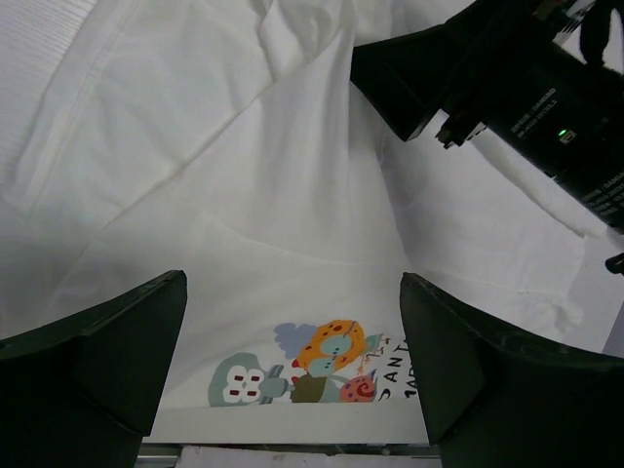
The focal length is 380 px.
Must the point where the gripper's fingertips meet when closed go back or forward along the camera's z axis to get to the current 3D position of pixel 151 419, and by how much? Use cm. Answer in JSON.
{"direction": "back", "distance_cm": 3.1}

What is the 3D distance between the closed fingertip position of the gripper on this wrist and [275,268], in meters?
0.161

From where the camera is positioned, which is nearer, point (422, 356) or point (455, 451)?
point (455, 451)

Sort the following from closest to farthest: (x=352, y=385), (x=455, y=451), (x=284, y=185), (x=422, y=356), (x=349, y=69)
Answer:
(x=455, y=451)
(x=422, y=356)
(x=349, y=69)
(x=284, y=185)
(x=352, y=385)

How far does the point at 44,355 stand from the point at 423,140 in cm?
34.7

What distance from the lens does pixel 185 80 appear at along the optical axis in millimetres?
247

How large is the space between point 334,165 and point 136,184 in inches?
6.00

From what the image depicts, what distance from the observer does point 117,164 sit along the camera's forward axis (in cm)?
23.9

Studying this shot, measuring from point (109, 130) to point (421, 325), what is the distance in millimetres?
214

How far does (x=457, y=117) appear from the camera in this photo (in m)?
0.229

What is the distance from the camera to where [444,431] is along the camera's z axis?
10.1 centimetres

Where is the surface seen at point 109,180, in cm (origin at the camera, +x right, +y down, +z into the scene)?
(-12.3, -3.6, 23.9)

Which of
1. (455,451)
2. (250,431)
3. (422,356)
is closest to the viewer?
(455,451)

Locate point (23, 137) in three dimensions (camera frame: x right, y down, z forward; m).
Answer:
(-0.158, -0.056, 0.213)

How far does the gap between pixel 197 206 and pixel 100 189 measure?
6.1 centimetres

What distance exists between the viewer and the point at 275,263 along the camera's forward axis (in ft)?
1.010

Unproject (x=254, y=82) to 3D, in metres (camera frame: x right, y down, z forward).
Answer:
(-0.035, -0.109, 0.269)

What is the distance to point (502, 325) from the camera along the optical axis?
0.301ft

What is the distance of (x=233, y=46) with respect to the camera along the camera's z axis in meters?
0.256

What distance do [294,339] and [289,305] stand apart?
35 mm

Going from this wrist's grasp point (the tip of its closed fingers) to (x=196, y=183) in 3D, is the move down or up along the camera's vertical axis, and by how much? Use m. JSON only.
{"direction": "up", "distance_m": 0.054}

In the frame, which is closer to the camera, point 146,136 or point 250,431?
point 146,136

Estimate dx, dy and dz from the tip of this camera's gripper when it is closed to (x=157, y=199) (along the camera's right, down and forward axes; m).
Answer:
(-0.093, -0.042, 0.106)

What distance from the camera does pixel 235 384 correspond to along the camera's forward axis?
31.9cm

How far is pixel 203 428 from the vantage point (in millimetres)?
315

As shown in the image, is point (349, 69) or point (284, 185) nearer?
point (349, 69)

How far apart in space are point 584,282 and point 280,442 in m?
0.528
